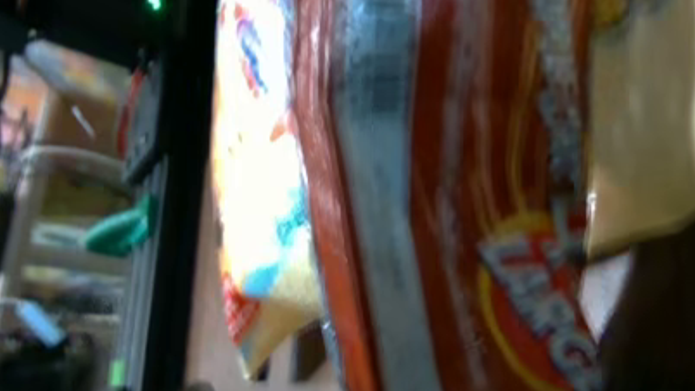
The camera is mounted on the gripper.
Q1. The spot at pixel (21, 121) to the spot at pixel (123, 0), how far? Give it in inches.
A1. The distance from the spot at pixel (21, 121) to the spot at pixel (123, 0) is 51 in.

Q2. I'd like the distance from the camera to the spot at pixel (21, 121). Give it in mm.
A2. Relative to the camera, the spot at pixel (21, 121) sits at a depth of 1474 mm.

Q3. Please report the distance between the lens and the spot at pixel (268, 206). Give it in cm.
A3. The spot at pixel (268, 206) sits 15 cm from the camera.

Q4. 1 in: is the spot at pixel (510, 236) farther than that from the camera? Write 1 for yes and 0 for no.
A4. 1

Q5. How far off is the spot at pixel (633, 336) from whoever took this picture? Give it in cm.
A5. The spot at pixel (633, 336) lies at roughly 9 cm from the camera.

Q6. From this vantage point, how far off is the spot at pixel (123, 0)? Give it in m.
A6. The distance from the camera to the spot at pixel (123, 0) is 0.36 m.

